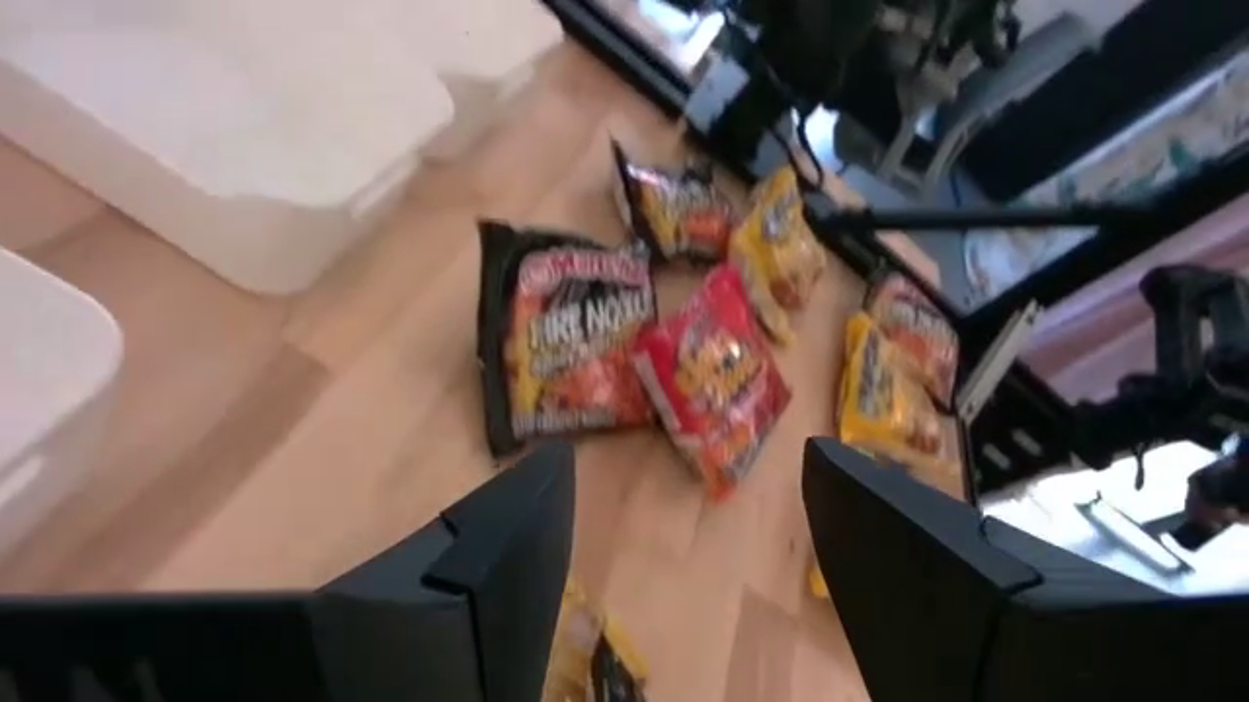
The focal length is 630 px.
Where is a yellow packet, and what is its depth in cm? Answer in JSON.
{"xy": [773, 246], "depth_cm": 54.3}
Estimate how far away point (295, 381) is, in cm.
30.7
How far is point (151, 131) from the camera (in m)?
0.33
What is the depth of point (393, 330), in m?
0.35
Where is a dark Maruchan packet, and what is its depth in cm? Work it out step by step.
Position in the image: (566, 305)
Opposite edges: (566, 234), (566, 431)
Apparent size = 431 - 234 = 197 px
Physical size ~ 11.5 cm
Distance = focal length * physical size / apparent size = 630 * 11.5 / 197 = 36.8 cm
